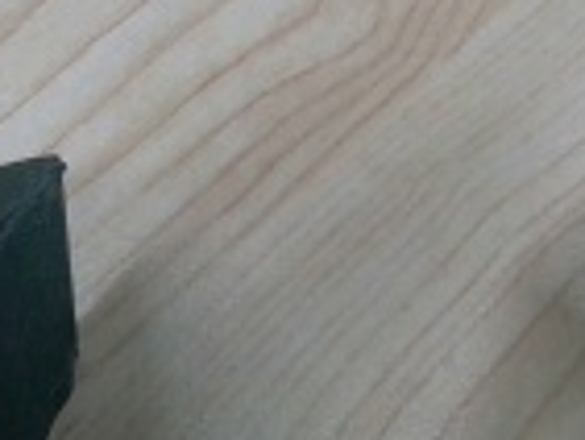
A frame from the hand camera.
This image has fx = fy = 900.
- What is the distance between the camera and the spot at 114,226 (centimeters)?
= 11.2
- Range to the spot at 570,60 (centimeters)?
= 12.5
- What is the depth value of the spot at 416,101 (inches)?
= 4.8
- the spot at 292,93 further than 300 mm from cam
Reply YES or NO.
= NO
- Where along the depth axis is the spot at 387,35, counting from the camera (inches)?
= 5.0
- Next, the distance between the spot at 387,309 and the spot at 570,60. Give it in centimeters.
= 4.6
